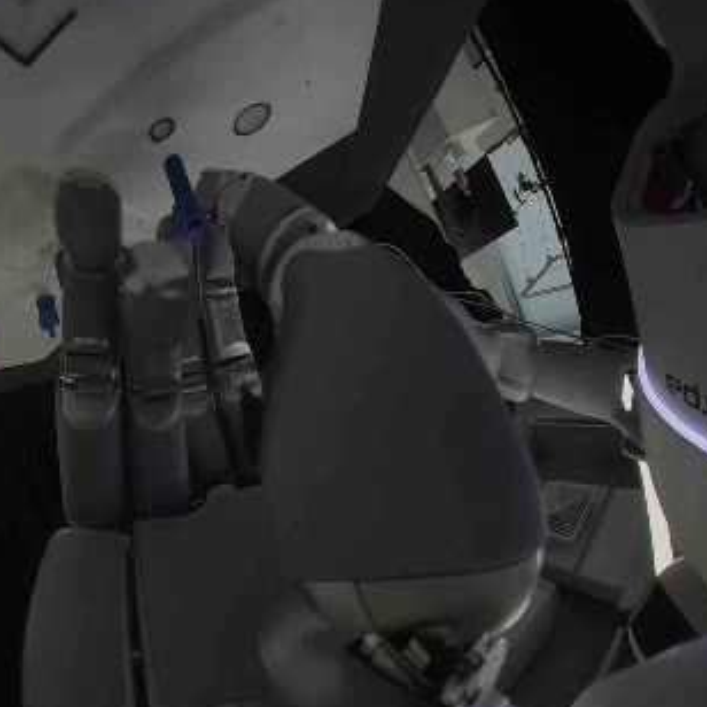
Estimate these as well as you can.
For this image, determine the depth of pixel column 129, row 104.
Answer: It's roughly 7.6 centimetres from the lens.
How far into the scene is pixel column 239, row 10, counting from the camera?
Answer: It's 7.2 centimetres away.
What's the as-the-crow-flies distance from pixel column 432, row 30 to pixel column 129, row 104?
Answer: ~18.6 centimetres
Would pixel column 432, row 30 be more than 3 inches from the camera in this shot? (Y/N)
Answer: Y
